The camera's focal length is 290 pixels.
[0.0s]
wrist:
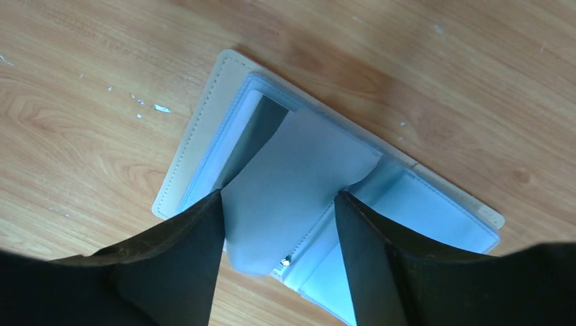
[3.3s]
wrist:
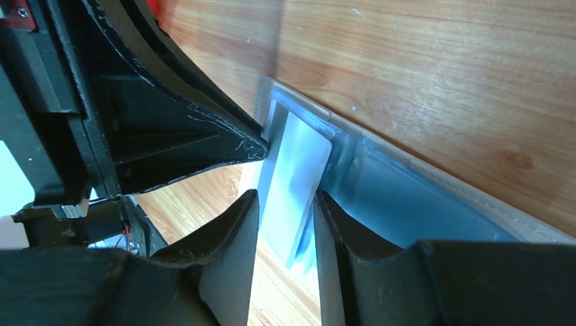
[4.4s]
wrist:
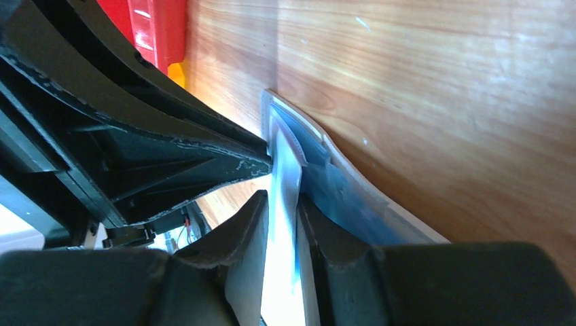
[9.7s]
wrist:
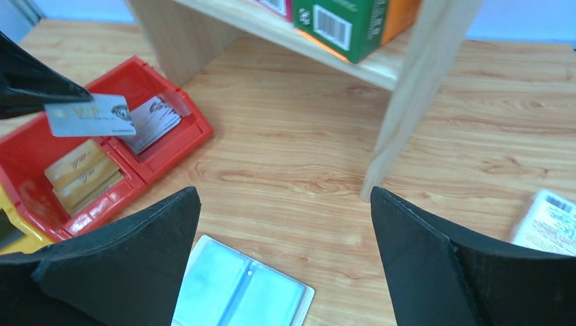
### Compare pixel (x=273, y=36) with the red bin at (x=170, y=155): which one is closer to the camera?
Pixel (x=273, y=36)

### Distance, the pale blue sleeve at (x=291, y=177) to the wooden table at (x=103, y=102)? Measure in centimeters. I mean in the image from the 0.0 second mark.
10.3cm

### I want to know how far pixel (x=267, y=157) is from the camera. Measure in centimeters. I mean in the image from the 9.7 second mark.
44.0cm

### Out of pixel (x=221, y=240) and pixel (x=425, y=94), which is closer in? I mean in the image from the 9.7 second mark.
Pixel (x=425, y=94)

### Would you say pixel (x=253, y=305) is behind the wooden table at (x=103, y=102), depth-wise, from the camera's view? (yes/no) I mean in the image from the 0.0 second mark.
Yes

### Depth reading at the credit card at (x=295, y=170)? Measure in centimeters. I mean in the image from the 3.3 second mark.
15.8cm

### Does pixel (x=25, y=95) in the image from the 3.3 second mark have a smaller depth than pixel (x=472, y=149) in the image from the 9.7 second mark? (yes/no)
Yes

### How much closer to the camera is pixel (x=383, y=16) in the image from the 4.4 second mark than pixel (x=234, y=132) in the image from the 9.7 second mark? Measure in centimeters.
38.3cm

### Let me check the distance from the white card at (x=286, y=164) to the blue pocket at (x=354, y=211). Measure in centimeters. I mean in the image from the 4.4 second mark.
4.3cm

